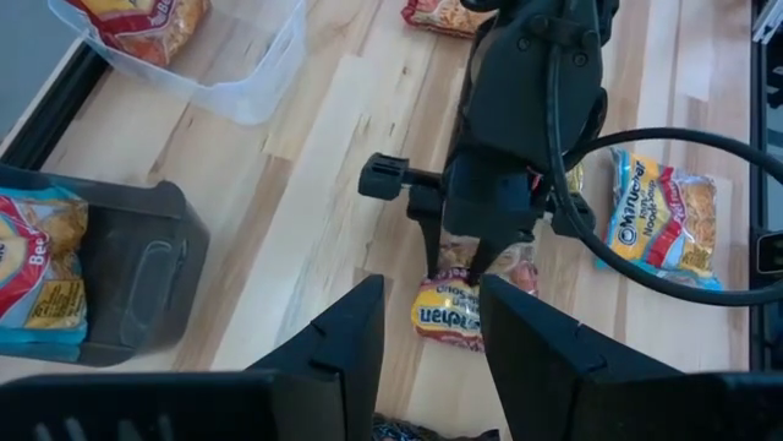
Question: How far must the fingertips go to be at the packet at (42, 213)? Measure in millimeters. A rough figure will do.
Answer: 359 mm

